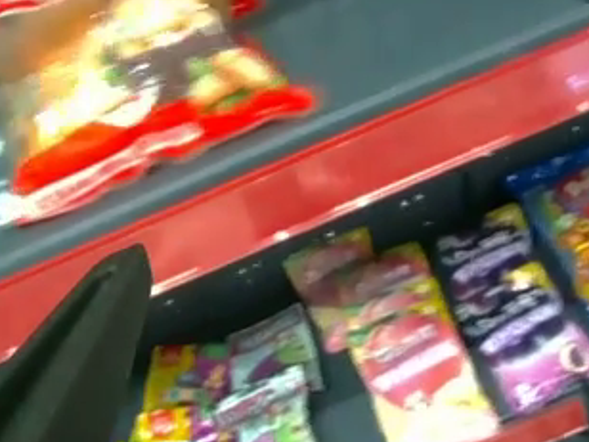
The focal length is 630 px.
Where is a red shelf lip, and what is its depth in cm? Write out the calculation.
Pixel: (555, 83)
Edges: (157, 216), (185, 281)
Size in pixels = sqrt((185 - 157)^2 + (281 - 216)^2) = 71 px
True size: about 3.7 cm
Depth = focal length * true size / size in pixels = 630 * 3.7 / 71 = 32.8 cm
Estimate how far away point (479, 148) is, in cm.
33.8
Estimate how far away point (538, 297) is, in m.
0.70
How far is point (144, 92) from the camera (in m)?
0.33
